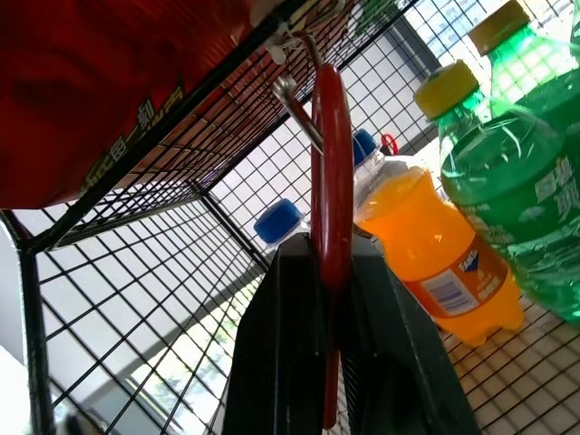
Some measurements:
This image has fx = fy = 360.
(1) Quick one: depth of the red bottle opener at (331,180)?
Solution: 2.7 inches
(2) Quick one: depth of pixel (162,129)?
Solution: 3.9 inches
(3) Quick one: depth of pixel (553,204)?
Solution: 6.4 inches
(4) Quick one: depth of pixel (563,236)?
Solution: 6.8 inches
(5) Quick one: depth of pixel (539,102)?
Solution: 6.5 inches
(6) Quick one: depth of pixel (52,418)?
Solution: 3.2 inches
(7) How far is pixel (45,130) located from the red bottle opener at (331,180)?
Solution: 2.8 inches
